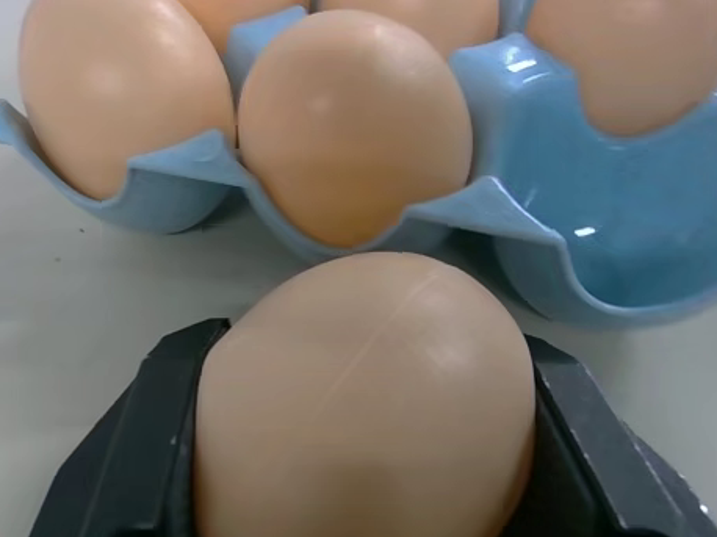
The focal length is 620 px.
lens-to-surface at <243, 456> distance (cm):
6.2
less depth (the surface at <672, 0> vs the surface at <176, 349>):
surface at <176, 349>
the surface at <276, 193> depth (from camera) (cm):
9.8
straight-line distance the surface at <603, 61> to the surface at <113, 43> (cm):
8.6
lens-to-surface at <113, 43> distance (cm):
10.0
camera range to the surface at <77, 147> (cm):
10.3
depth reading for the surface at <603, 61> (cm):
11.7
